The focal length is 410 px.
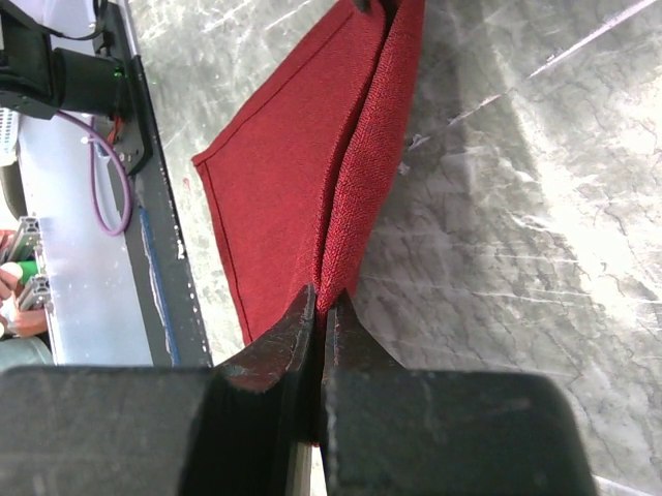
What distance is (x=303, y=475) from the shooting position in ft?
0.26

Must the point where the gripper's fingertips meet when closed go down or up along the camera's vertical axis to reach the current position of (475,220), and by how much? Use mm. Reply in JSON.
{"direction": "up", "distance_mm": 31}

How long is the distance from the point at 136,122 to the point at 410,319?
0.37m

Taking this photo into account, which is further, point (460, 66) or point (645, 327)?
point (460, 66)

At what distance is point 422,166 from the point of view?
221mm

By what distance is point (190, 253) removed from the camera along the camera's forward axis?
395 mm

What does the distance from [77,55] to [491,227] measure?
45.1 centimetres

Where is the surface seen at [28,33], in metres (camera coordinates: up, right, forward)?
(0.197, -0.289, 0.374)

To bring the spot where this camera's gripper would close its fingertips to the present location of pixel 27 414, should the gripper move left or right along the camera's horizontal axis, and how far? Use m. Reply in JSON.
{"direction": "left", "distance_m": 0.019}

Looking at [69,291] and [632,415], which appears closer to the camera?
[632,415]

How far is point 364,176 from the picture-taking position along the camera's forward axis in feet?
0.51

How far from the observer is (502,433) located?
1.20 inches

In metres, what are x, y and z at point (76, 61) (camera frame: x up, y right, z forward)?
(0.189, -0.270, 0.412)

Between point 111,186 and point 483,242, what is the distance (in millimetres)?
480

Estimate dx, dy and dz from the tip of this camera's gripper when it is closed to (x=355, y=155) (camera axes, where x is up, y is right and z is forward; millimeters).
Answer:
(53, 12, 8)

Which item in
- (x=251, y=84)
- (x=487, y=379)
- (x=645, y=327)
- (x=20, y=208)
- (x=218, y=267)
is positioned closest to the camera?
(x=487, y=379)

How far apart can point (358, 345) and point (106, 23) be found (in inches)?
21.29

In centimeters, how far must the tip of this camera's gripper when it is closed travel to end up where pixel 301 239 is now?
13.6

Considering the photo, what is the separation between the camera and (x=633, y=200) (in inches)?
6.29

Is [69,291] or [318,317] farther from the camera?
[69,291]

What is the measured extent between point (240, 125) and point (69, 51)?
0.24m

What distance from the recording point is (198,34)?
0.36 metres

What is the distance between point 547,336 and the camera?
0.18 metres

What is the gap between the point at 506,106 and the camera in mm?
190

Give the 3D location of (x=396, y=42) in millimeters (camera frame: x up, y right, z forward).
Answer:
(88, 25, 176)

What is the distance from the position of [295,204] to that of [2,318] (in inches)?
35.60

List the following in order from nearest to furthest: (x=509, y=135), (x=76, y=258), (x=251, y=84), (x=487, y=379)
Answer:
(x=487, y=379)
(x=509, y=135)
(x=251, y=84)
(x=76, y=258)
